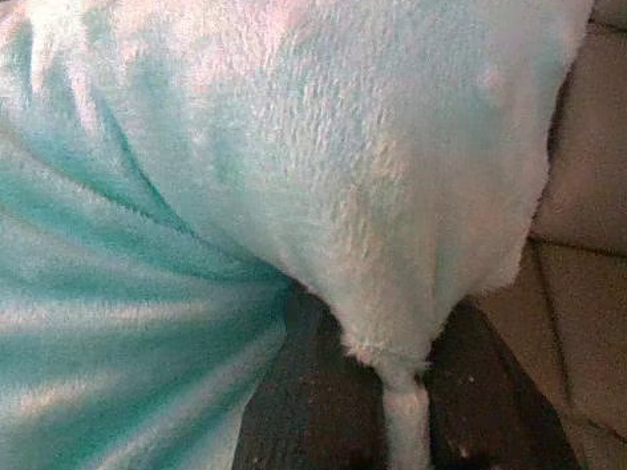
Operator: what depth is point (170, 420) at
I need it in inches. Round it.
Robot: 4
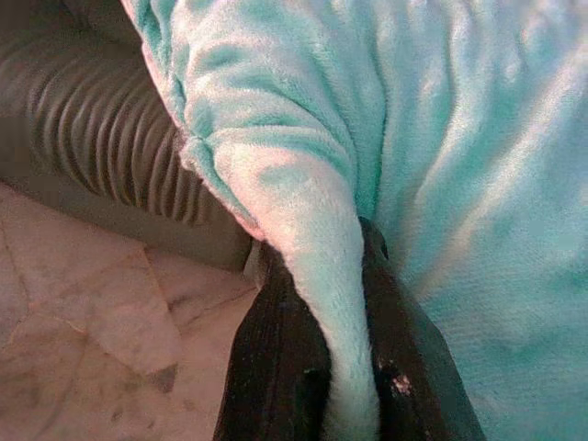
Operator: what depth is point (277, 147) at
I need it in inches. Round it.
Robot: 3
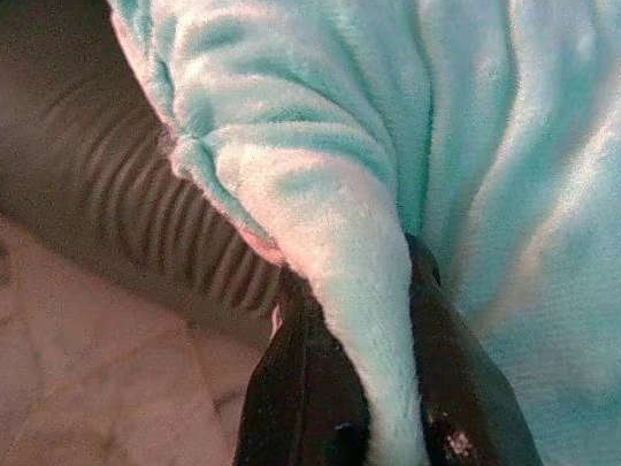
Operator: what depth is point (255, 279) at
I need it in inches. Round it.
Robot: 20
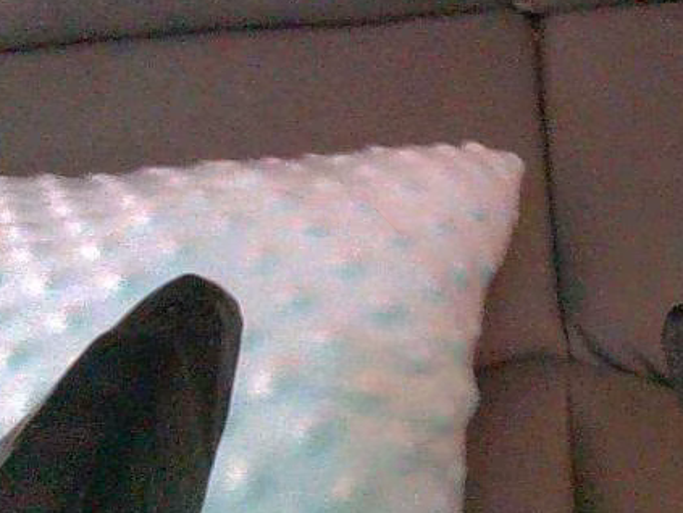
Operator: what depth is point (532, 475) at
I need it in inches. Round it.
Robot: 9
